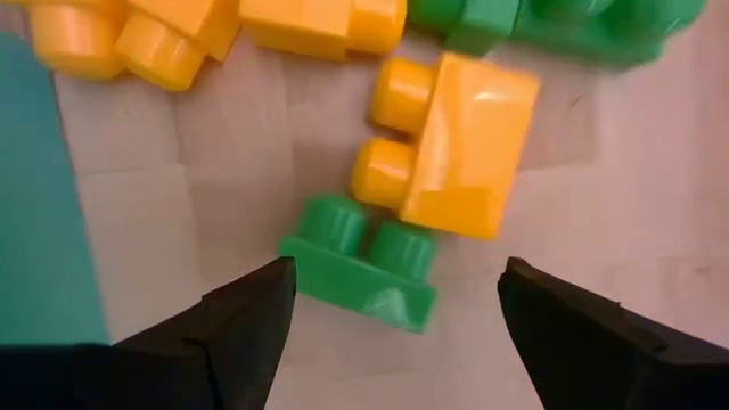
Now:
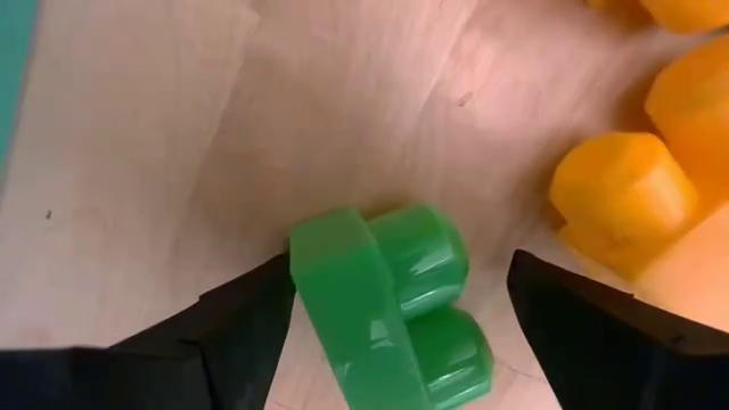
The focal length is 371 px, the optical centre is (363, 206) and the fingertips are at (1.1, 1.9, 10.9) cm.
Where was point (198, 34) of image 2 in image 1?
[156, 184]
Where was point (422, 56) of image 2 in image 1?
[276, 133]
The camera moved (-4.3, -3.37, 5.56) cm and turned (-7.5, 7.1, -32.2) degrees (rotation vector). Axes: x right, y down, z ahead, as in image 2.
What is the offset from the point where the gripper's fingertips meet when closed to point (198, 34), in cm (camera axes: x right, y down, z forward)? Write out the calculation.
In image 1: (156, 184)
Lens distortion: small
With the camera's turn undone = (156, 184) rotated by (7.5, -7.1, 32.2) degrees = (148, -1)
Disparity in x = 148 - 198 = -50 px
Pixels from centre = 148 - 363 = -215 px
Depth = (focal length · move right - pixels from centre · move ahead) / disparity = (371 · (-4.3) - (-215) · 5.56) / (-50) = (-1595.3 - (-1195.4)) / (-50) = -399.9 / (-50) = 8.0 cm
Right of the camera = (x - centre x) · depth / focal length = (198 - 363) · 8.0 / 371 = -3.6 cm
Down from the camera = (y - centre y) · depth / focal length = (34 - 206) · 8.0 / 371 = -3.7 cm
From the fingertips = (right, down, depth) - fingertips = (-3.6, -3.7, 8.0) - (1.1, 1.9, 10.9) = (-4.7, -5.6, -2.9) cm
Is that point where the fingertips would close? no
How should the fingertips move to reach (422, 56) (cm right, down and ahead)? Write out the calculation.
In image 1: (276, 133)
Lens distortion: small
With the camera's turn undone = (276, 133) rotated by (7.5, -7.1, 32.2) degrees = (294, 29)
Disparity in x = 294 - 422 = -128 px
Pixels from centre = 294 - 363 = -69 px
Depth = (focal length · move right - pixels from centre · move ahead) / disparity = (371 · (-4.3) - (-69) · 5.56) / (-128) = (-1595.3 - (-383.64)) / (-128) = -1211.66 / (-128) = 9.5 cm
Right of the camera = (x - centre x) · depth / focal length = (422 - 363) · 9.5 / 371 = 1.5 cm
Down from the camera = (y - centre y) · depth / focal length = (56 - 206) · 9.5 / 371 = -3.8 cm
From the fingertips = (right, down, depth) - fingertips = (1.5, -3.8, 9.5) - (1.1, 1.9, 10.9) = (0.4, -5.7, -1.4) cm
Is that point where the fingertips would close? no
